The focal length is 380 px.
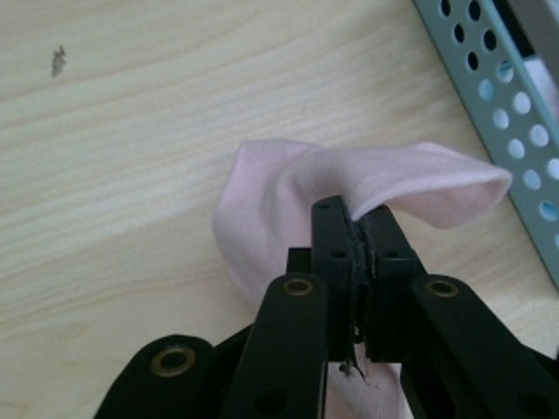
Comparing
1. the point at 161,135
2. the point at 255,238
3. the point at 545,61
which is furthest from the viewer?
the point at 161,135

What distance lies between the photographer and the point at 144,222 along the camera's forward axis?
6.95 inches

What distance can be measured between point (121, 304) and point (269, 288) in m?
0.119

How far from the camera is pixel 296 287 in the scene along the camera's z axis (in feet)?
0.248

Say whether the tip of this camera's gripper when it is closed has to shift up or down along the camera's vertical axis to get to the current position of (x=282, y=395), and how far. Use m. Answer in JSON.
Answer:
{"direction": "down", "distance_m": 0.018}

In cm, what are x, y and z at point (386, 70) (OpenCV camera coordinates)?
(5.6, -7.3, 19.3)

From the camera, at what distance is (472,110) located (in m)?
0.181

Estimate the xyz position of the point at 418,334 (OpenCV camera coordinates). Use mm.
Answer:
(26, 24, 69)

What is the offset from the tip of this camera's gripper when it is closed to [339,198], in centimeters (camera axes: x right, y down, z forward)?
(-0.1, -1.0, 1.0)

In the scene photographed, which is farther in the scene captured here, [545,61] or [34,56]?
[34,56]

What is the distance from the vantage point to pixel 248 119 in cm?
18.7

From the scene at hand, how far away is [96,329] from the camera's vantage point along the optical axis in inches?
6.59

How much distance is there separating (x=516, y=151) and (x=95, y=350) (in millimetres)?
205

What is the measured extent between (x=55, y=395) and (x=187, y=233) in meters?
0.083

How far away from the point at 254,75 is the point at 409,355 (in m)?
0.157

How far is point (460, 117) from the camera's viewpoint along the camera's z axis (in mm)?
188

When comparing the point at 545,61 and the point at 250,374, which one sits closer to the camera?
the point at 250,374

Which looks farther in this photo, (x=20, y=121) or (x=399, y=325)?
(x=20, y=121)

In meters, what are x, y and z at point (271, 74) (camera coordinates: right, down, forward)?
(-0.004, -0.069, 0.192)

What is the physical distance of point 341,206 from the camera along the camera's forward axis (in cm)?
11.3

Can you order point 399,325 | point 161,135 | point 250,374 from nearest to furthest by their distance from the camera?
1. point 250,374
2. point 399,325
3. point 161,135

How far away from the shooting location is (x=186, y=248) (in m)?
0.174

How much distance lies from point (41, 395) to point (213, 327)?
73mm

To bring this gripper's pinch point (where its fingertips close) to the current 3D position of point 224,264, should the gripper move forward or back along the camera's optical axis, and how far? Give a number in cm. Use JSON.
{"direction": "forward", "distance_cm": 6.2}

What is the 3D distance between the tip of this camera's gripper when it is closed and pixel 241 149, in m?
0.083

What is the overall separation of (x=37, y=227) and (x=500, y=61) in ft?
0.701

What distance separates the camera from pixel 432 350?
2.44 inches
